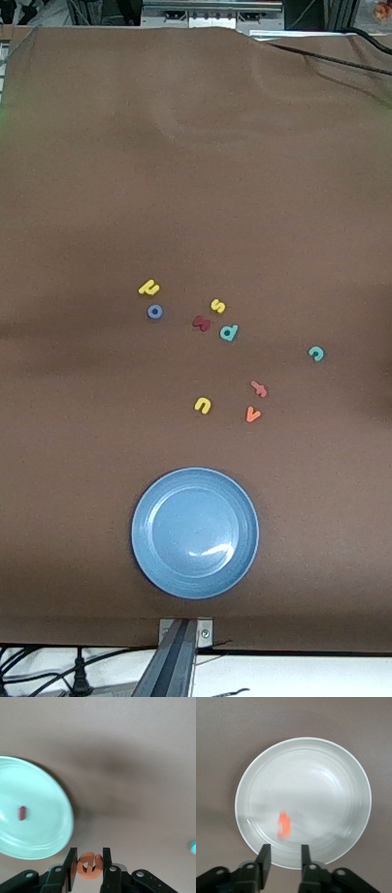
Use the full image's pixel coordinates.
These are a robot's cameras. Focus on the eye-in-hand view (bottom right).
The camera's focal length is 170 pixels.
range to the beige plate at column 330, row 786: 25.3 centimeters
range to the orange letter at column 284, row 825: 26.1 centimeters
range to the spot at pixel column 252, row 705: 22.3 centimeters
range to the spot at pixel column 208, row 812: 25.0 centimeters
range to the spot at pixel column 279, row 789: 24.7 centimeters
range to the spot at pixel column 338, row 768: 24.3 centimeters
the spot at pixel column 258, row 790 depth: 24.1 centimeters
